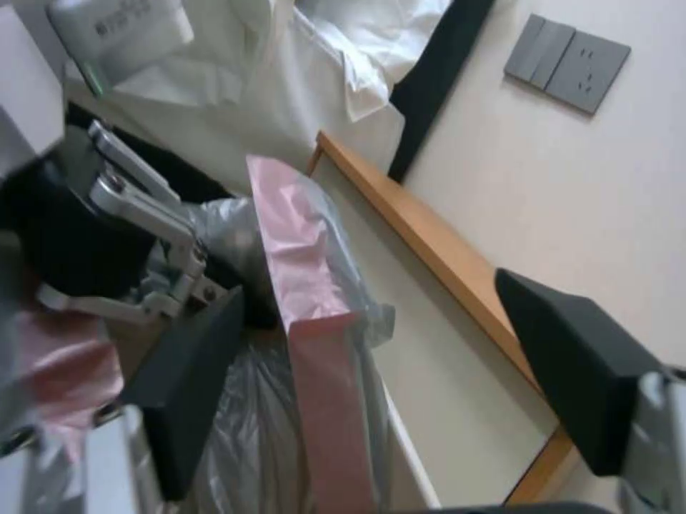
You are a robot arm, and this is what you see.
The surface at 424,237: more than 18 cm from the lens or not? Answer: Yes
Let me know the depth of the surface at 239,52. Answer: 37.6 cm
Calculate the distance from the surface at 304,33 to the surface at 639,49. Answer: 51.8 cm
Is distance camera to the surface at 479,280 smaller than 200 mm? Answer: No
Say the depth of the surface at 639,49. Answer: 53.3 cm
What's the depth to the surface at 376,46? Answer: 63.4 cm
